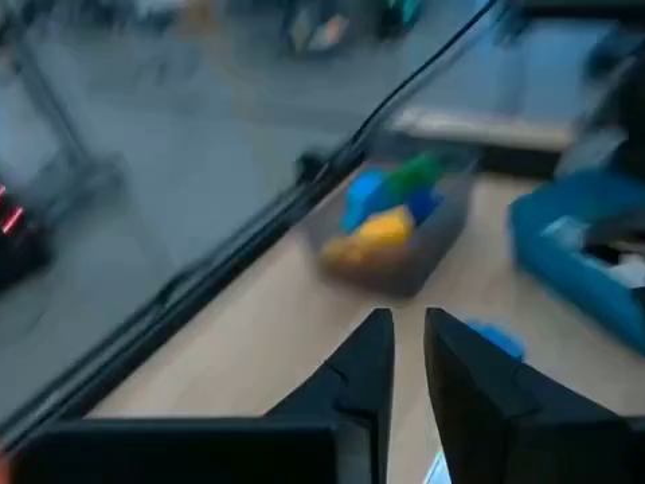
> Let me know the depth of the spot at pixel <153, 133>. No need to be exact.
The spot at pixel <153, 133> sits about 3.41 meters away.
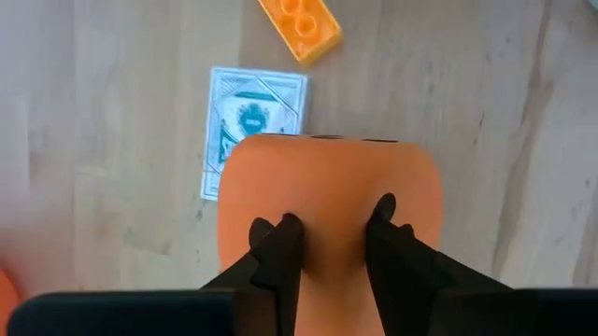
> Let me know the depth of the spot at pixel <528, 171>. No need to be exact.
The spot at pixel <528, 171> sits about 0.19 meters away.
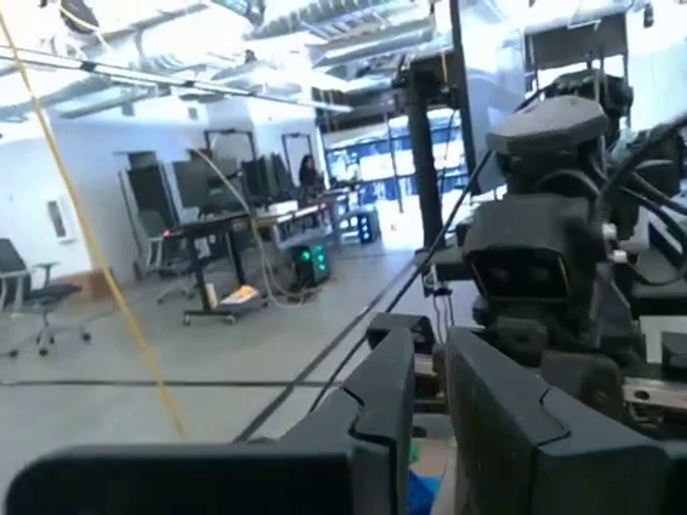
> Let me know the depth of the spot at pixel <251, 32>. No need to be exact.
The spot at pixel <251, 32> sits about 5.06 meters away.
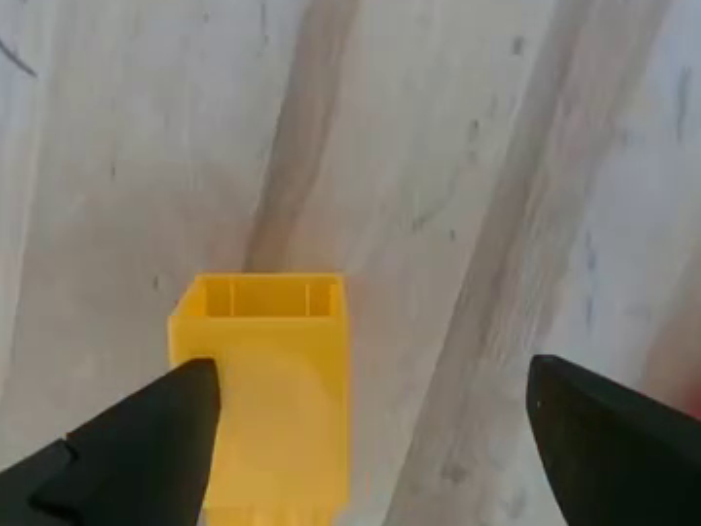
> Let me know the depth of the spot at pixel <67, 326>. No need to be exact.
The spot at pixel <67, 326> sits about 0.13 meters away.
